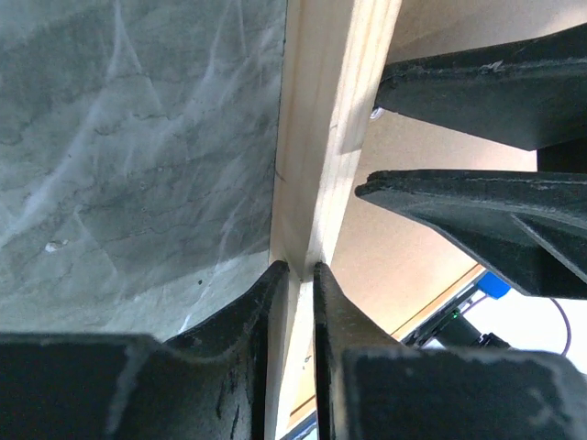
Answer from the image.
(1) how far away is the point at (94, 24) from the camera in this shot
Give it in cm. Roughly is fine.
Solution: Maybe 7 cm.
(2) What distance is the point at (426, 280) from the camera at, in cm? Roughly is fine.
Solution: Looks like 32 cm.
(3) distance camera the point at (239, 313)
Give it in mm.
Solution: The point at (239, 313) sits about 92 mm away.
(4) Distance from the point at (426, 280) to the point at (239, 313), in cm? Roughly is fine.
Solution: Around 26 cm.
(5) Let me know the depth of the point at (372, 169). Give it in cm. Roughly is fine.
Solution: Maybe 15 cm.
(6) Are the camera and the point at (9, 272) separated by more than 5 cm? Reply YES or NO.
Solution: YES
